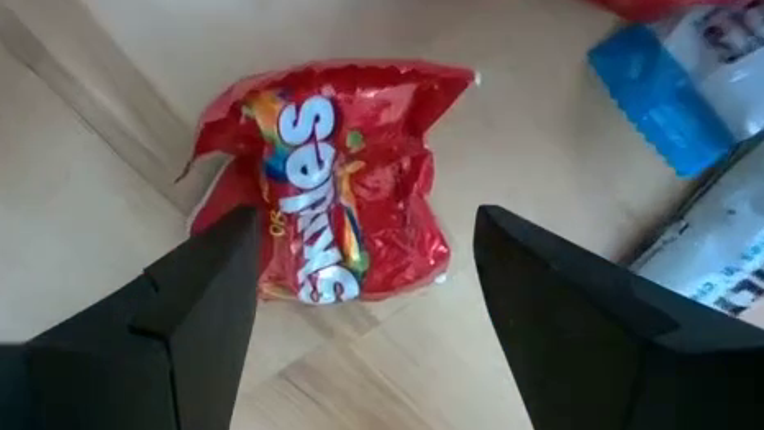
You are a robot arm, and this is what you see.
1. Lining up with the red pack near x=322, y=123 — what's the left/right and up/down move for the gripper, in inches? Use signs: + is left and down.
0.5, -0.9
2. What is the distance between the camera and the red pack near x=322, y=123, in inches?
4.1
